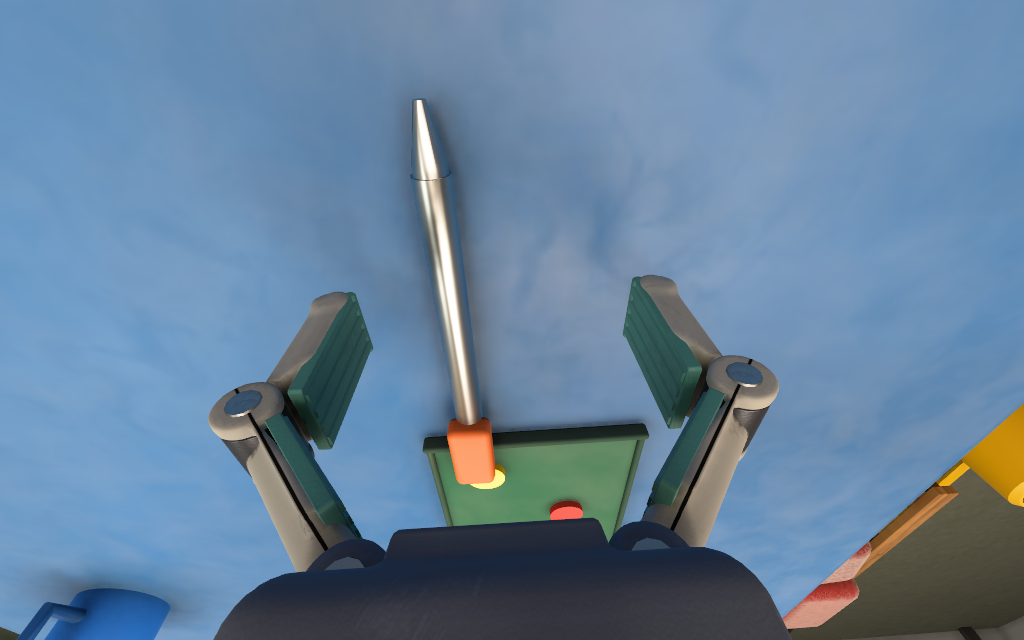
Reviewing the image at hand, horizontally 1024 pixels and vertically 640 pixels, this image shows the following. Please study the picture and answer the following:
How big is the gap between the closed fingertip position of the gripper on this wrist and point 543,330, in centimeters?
5.2

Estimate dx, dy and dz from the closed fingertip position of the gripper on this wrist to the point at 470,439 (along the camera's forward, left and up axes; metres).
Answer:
(0.060, 0.015, -0.061)

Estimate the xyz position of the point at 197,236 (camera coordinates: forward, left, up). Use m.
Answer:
(0.148, 0.118, 0.031)

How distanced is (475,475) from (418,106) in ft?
0.582

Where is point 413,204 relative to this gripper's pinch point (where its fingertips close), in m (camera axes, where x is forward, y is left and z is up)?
(0.009, 0.031, 0.041)

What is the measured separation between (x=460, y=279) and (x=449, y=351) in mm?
36

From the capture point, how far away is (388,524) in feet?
0.940

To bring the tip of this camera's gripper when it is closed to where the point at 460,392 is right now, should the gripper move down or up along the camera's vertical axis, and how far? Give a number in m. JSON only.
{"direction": "down", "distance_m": 0.035}

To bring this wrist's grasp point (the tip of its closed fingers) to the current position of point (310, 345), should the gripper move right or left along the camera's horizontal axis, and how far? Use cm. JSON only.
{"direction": "left", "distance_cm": 4.9}

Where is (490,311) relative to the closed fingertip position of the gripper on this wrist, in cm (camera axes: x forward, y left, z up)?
(4.0, 0.4, 0.3)

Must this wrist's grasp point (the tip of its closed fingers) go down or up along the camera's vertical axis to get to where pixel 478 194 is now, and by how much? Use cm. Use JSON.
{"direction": "up", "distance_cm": 4.4}

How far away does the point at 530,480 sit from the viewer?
246 mm

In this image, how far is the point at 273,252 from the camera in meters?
0.154

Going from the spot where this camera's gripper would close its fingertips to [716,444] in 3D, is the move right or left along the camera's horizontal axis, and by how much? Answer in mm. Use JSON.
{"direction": "right", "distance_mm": 47}

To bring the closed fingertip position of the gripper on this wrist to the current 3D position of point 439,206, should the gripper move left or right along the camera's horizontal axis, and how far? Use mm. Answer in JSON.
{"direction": "left", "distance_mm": 19}

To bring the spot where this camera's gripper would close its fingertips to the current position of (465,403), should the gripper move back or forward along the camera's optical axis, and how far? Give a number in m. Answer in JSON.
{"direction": "forward", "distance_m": 0.054}

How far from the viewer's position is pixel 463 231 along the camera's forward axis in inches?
6.01

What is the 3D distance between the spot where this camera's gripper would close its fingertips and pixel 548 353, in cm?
6.4

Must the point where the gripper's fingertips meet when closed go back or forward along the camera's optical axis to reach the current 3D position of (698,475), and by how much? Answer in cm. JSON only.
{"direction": "back", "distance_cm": 6.2}
